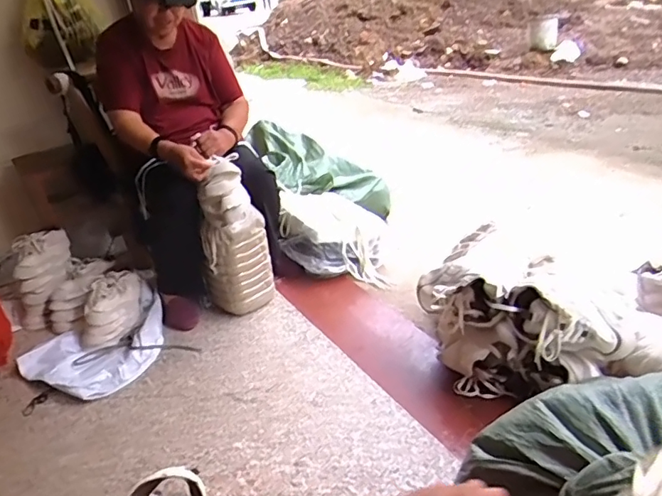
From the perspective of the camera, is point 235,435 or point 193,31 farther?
point 193,31

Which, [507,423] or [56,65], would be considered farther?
[56,65]

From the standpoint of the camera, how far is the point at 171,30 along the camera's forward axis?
1510 mm

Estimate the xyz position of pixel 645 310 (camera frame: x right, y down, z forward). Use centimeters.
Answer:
(94.2, 18.7, 155.8)

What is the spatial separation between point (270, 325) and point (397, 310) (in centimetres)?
38.8

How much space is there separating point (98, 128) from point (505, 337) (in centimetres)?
139.2

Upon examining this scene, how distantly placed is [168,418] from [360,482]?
0.485 metres

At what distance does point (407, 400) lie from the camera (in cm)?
123.0

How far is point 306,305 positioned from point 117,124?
76.2 centimetres

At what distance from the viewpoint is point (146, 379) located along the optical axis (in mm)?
1330

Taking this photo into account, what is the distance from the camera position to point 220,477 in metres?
1.044

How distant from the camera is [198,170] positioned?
54.78 inches

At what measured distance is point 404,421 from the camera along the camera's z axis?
1139mm

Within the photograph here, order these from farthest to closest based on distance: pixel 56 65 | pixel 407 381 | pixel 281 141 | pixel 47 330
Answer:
1. pixel 281 141
2. pixel 56 65
3. pixel 47 330
4. pixel 407 381

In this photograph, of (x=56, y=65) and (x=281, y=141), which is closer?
(x=56, y=65)

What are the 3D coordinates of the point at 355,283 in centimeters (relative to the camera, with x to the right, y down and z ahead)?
(7.8, 11.5, 167.0)

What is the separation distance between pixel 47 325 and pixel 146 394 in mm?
521

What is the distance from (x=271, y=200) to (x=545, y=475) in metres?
1.087

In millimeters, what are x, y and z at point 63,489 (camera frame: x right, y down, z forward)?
(-558, 504, 1056)

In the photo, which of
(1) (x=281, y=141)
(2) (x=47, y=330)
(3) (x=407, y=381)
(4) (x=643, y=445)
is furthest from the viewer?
(1) (x=281, y=141)

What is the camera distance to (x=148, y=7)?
142.8cm

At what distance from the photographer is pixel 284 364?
1.338 metres

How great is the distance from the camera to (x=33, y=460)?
3.722 ft
